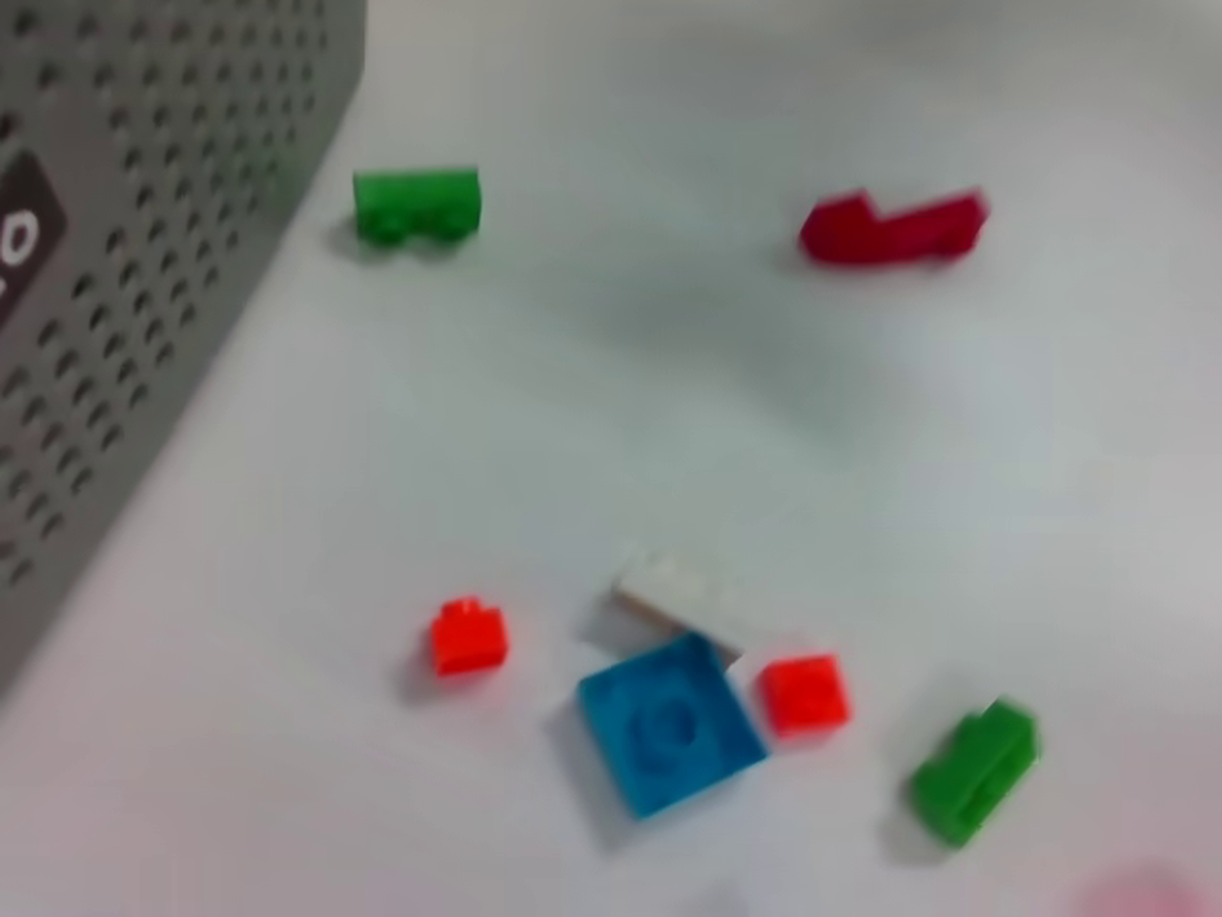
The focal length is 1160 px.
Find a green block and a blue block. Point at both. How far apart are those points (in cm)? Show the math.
Green block: pixel (990, 749), depth ≈ 25.4 cm
Blue block: pixel (673, 730), depth ≈ 25.3 cm
Offset in the image plane ≈ 6.9 cm
Depth offset = 25.4 - 25.3 = 0.1 cm
Straight-line distance = √(offset in the image plane² + depth offset²) = √(6.9² + 0.1²) = 6.9 cm
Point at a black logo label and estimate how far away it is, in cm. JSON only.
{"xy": [31, 214], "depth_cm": 17.4}
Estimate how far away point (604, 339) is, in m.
0.300
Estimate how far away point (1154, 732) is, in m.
0.277
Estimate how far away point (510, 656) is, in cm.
26.3
